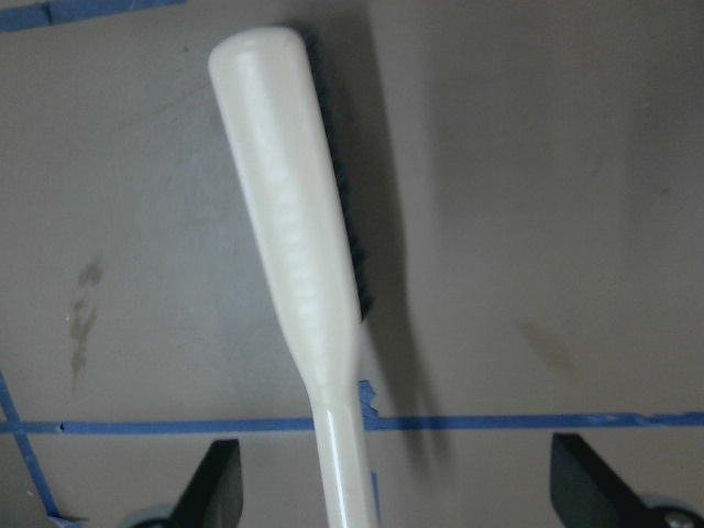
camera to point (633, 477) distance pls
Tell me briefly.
Point (633, 477) sits about 0.332 m away.

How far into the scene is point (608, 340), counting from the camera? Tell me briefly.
It's 0.296 m away.

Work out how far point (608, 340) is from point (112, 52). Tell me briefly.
Close to 0.318 m.

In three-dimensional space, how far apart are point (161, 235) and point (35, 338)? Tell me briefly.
Just about 0.130 m.

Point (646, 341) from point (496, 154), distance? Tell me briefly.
approx 0.143 m

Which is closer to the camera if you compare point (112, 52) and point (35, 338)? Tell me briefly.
point (112, 52)

